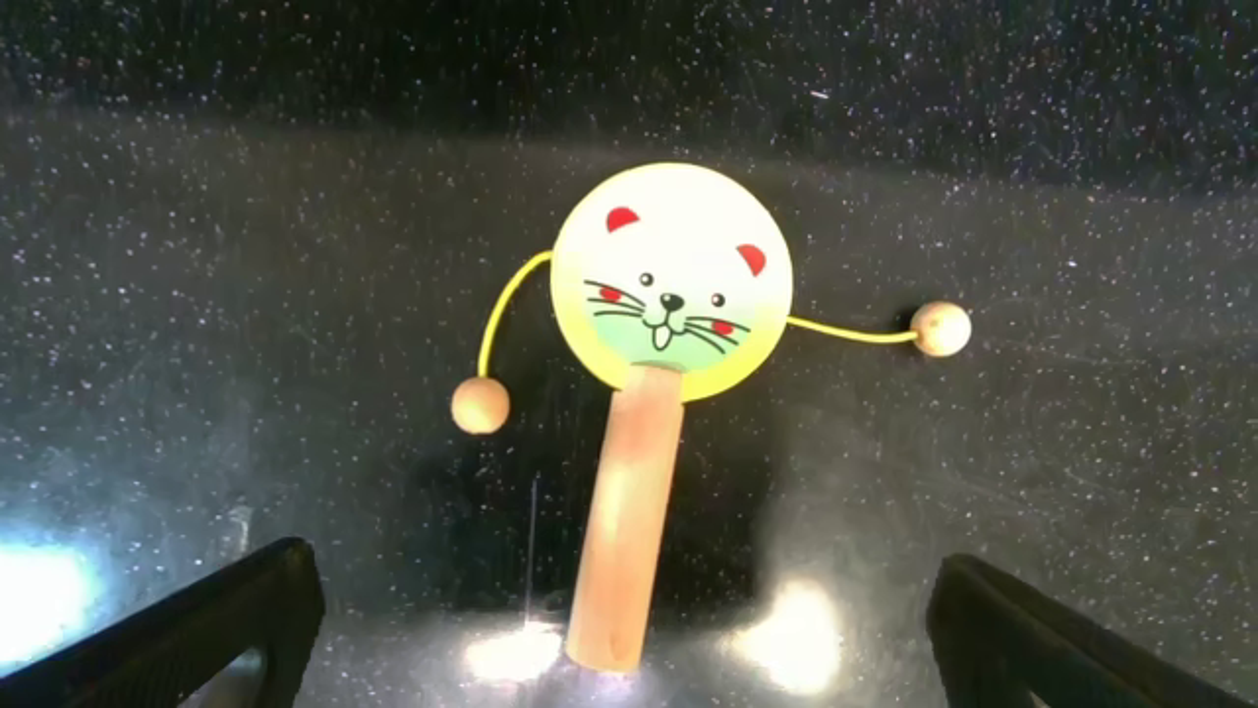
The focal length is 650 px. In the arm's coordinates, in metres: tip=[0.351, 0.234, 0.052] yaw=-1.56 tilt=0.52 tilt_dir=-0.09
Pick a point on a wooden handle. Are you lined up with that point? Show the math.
Wooden handle: at (643, 421)
Spot straight below the gripper: (620, 522)
Error right in the image ~ 0.004 m
Error up in the image ~ 0.019 m
Image right, in the arm's axes = (cos(yaw), sin(yaw)) = (cos(-1.56), sin(-1.56)) = (0.011, -1.000)
Image up, in the arm's axes = (-sin(yaw), cos(yaw)) = (1.000, 0.011)
Move = error right * image right + error up * image up = 0.004 * (0.011, -1.000) + 0.019 * (1.000, 0.011) = (0.019, -0.004) m
New position = tip + move = (0.351, 0.234) + (0.019, -0.004) = (0.370, 0.230) m
Distance to move = sqrt(0.019**2 + (-0.004)**2) = 0.019 m
Lined up (within 0.02 m)? 0.019 < 0.02, so yes
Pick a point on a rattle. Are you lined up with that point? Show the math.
Rattle: at (671, 256)
Spot straight below the gripper: (620, 522)
Error right in the image ~ 0.009 m
Error up in the image ~ 0.052 m
Image right, in the arm's axes = (cos(yaw), sin(yaw)) = (cos(-1.56), sin(-1.56)) = (0.011, -1.000)
Image up, in the arm's axes = (-sin(yaw), cos(yaw)) = (1.000, 0.011)
Move = error right * image right + error up * image up = 0.009 * (0.011, -1.000) + 0.052 * (1.000, 0.011) = (0.052, -0.008) m
New position = tip + move = (0.351, 0.234) + (0.052, -0.008) = (0.403, 0.226) m
Distance to move = sqrt(0.052**2 + (-0.008)**2) = 0.053 m
Lined up (within 0.02 m)? 0.053 >= 0.02, so no
